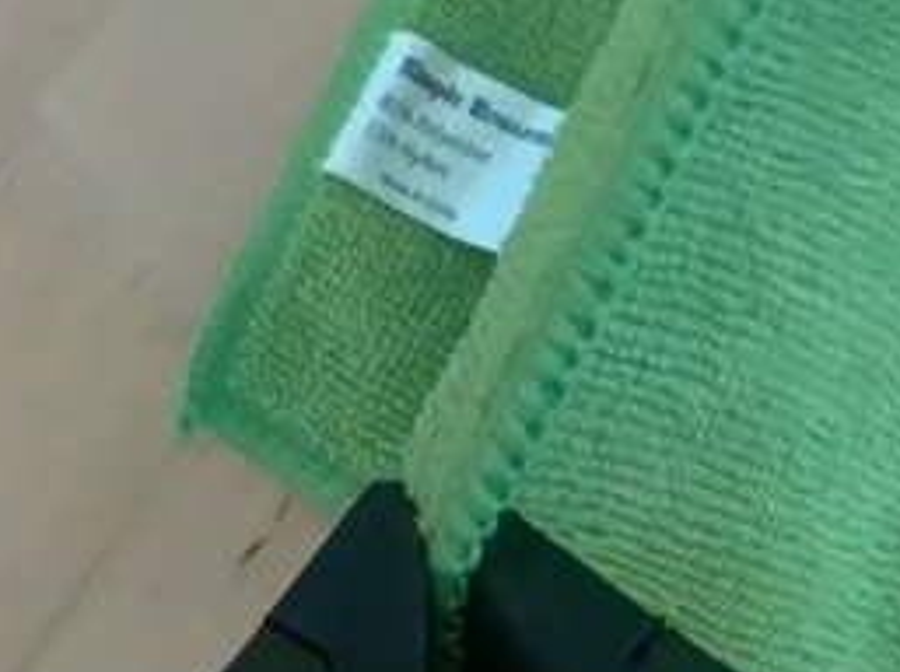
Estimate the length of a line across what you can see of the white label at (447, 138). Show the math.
Physical size ≈ 2.0 cm
Opposite edges: (407, 213), (482, 75)
Size in the image = √((482 − 407)² + (213 − 75)²) = 157 px
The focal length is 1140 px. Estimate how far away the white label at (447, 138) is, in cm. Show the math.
Depth = focal length × physical size ÷ size in the image = 1140 × 2.0 ÷ 157 = 14.5 cm
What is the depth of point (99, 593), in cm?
15.7
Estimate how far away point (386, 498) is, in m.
0.100
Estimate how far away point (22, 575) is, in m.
0.157
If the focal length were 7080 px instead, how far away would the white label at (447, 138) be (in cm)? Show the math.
Depth = focal length × physical size ÷ size in the image = 7080 × 2.0 ÷ 157 = 90.2 cm
